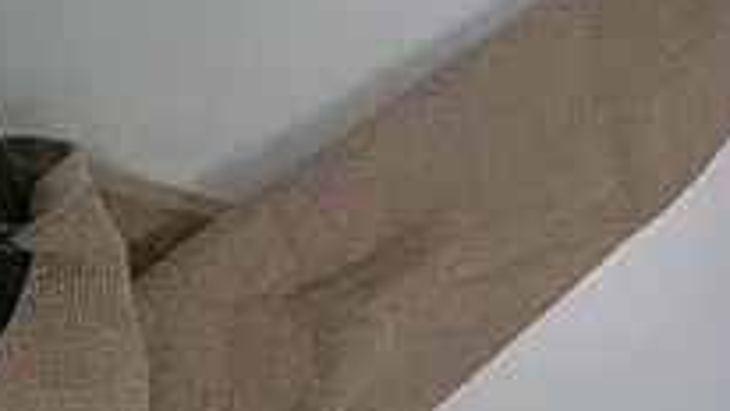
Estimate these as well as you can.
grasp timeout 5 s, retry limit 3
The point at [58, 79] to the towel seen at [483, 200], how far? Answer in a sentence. A straight line from the point at [58, 79] to the towel seen at [483, 200] would be 0.211 m long.
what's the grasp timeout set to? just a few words 5 s
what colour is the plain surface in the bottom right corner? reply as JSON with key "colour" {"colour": "white"}
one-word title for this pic Cloth
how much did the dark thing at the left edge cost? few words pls can't tell from the photo
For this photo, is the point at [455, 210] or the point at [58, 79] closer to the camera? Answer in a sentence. Of the point at [455, 210] and the point at [58, 79], the one in front from the camera's view is the point at [58, 79].
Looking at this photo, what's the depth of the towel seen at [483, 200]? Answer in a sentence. The towel seen at [483, 200] sits 0.393 m from the camera.
